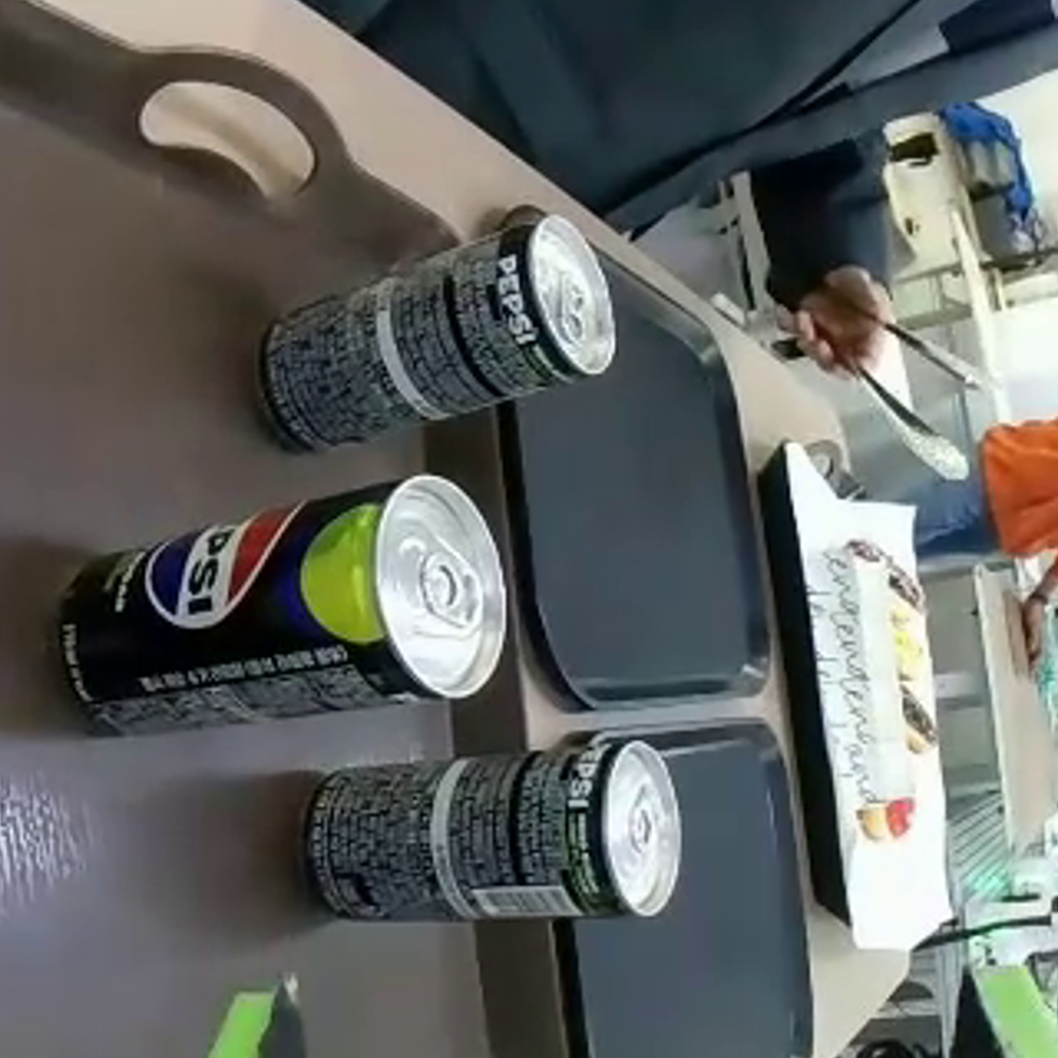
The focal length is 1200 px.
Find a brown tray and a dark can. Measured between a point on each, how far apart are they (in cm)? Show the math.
Brown tray: at (90, 276), depth ≈ 33.9 cm
Dark can: at (567, 834), depth ≈ 33.0 cm
Difference across the image ≈ 22.2 cm
Depth difference = 33.9 - 33.0 = 0.9 cm
Total distance = √(difference across the image² + depth difference²) = √(22.2² + 0.9²) = 22.2 cm
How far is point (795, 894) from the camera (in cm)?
81.9
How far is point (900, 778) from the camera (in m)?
0.995
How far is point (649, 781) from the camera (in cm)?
35.4
